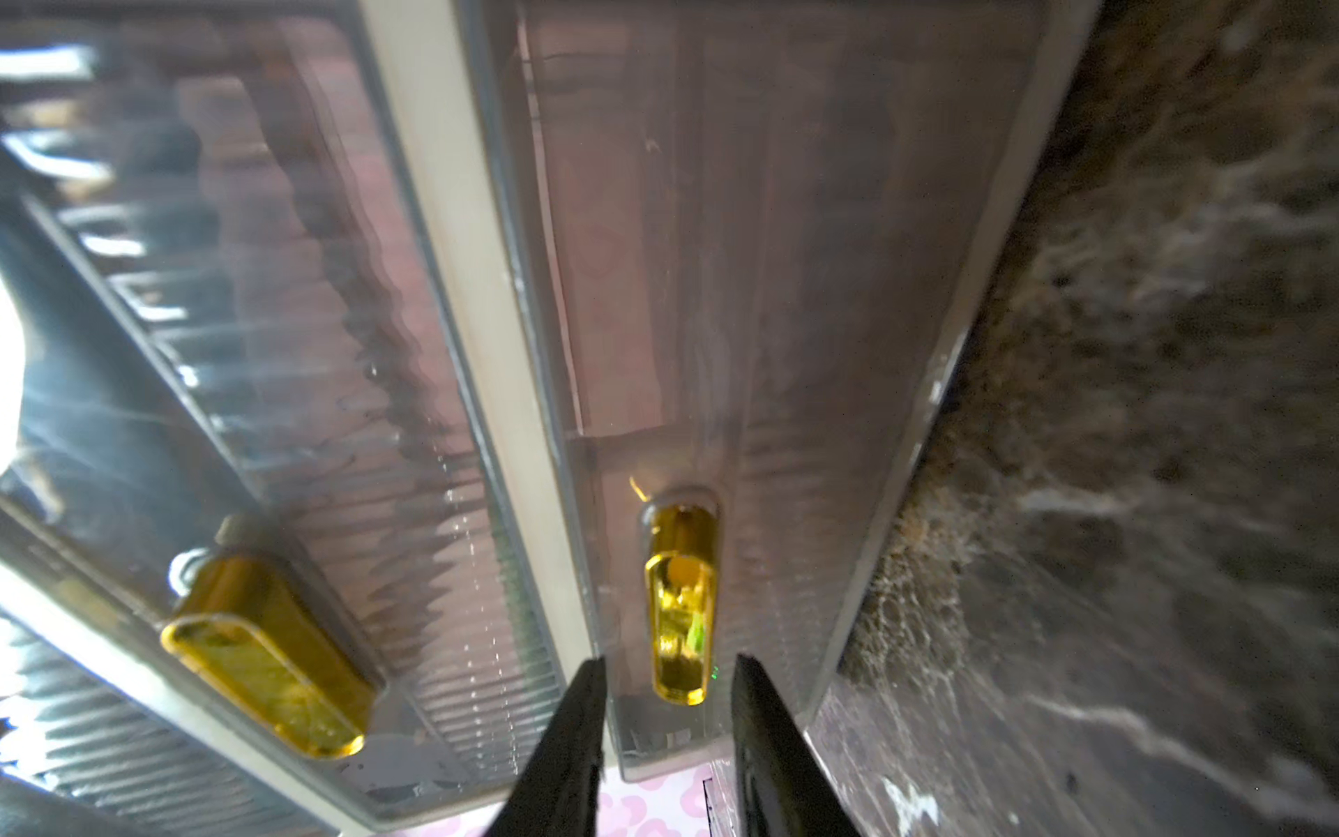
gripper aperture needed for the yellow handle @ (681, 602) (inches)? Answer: About 0.5 inches, judging by the image.
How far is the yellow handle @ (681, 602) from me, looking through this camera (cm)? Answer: 8.2 centimetres.
